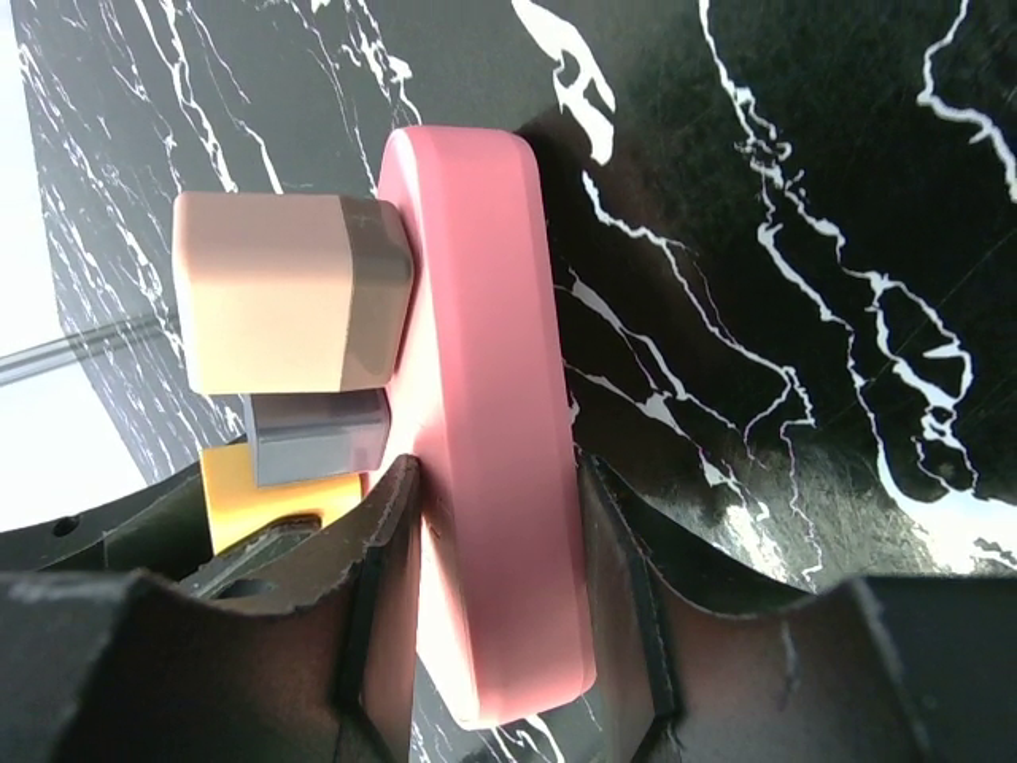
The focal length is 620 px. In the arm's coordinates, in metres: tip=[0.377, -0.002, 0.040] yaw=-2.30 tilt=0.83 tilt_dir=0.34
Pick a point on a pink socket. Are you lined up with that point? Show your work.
Pink socket: pixel (479, 401)
Where the gripper would land if lowered vertically: (596, 413)
Error right in the image: about 0.005 m (measured in the arm's xy plane; from this camera angle, the point appears left of the landing spot)
Error up in the image: about 0.026 m
Image right, in the arm's axes = (cos(yaw), sin(yaw)) = (cos(-2.30), sin(-2.30)) = (-0.666, -0.746)
Image up, in the arm's axes = (-sin(yaw), cos(yaw)) = (0.746, -0.666)
Move = error right * image right + error up * image up = 0.005 * (-0.666, -0.746) + 0.026 * (0.746, -0.666) = (0.016, -0.021) m
Target = tip + move = (0.377, -0.002) + (0.016, -0.021) = (0.393, -0.023) m
Length of the move = sqrt(0.016^2 + (-0.021)^2) = 0.026 m
Lined up (within 0.02 m)? 0.026 >= 0.02, so no
